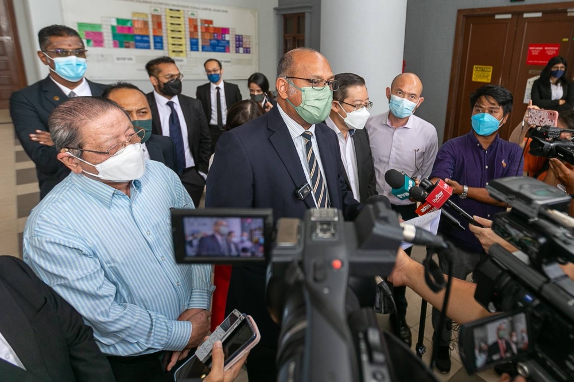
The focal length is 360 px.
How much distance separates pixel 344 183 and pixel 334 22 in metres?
2.67

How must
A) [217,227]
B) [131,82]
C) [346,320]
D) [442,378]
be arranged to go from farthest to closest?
[131,82]
[442,378]
[217,227]
[346,320]

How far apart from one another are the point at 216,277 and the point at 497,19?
491cm

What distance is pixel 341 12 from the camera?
3.63 meters

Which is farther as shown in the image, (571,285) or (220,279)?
(220,279)

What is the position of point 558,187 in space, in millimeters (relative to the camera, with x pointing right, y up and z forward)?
(1421, 20, 1859)

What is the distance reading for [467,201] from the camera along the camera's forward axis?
195 cm

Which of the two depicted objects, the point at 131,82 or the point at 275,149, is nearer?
the point at 275,149

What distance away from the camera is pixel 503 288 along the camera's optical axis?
2.58 ft

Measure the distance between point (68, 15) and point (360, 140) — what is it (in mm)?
4439

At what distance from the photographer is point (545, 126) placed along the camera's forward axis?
1.56 metres

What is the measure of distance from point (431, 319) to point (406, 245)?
2.79 ft

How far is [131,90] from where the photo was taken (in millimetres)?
1894

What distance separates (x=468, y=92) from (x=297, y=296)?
5357 millimetres

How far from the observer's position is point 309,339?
42 centimetres

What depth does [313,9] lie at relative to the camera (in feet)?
19.6

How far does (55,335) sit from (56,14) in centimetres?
509

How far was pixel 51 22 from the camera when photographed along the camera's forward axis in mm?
4539

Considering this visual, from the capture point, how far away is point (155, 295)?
119cm

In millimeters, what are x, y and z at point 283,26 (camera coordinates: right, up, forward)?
(-58, 3050, 6574)

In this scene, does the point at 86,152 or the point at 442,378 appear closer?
the point at 86,152

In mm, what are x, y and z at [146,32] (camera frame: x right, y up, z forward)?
(-2066, 2318, 5215)

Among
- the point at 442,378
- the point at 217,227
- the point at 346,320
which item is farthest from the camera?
the point at 442,378
